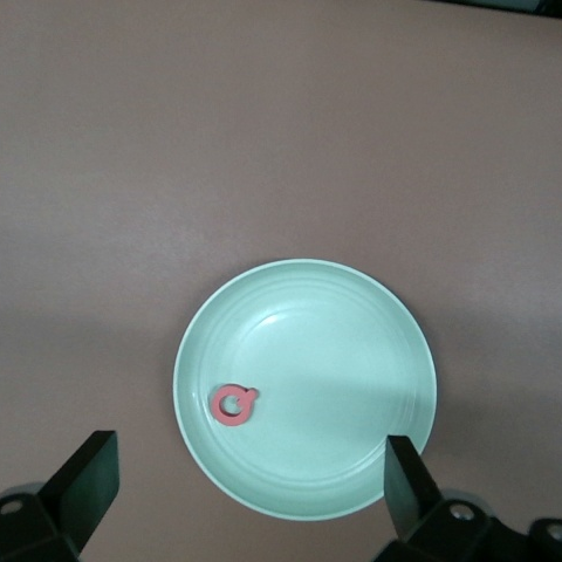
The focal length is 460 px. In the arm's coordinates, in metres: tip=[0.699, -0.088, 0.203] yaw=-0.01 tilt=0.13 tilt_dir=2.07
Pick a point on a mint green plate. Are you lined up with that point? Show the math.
Mint green plate: at (305, 386)
Going straight down, the gripper lands at: (285, 369)
Gap right in the image ≈ 0.015 m
Gap up in the image ≈ -0.014 m
Image right, in the arm's axes = (cos(yaw), sin(yaw)) = (cos(-0.01), sin(-0.01)) = (1.000, -0.010)
Image up, in the arm's axes = (-sin(yaw), cos(yaw)) = (0.010, 1.000)
Move = gap right × image right + gap up × image up = 0.015 × (1.000, -0.010) + (-0.014) × (0.010, 1.000) = (0.015, -0.014) m
Target = tip + move = (0.699, -0.088) + (0.015, -0.014) = (0.714, -0.102) m
Length of the move = √(0.015² + (-0.014)²) = 0.021 m
Lined up (within 0.02 m)? 0.021 ≥ 0.02, so no
